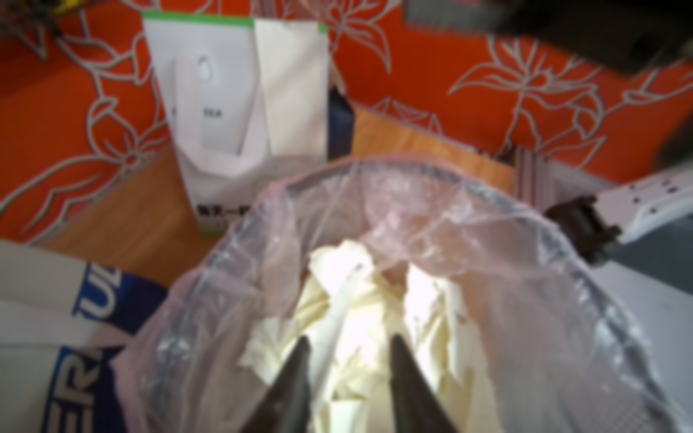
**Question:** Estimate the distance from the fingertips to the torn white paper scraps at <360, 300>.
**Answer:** Close to 5.0 in.

